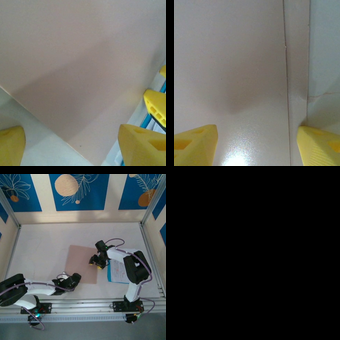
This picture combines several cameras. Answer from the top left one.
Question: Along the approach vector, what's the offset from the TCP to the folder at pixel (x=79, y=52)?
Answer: 0.037 m.

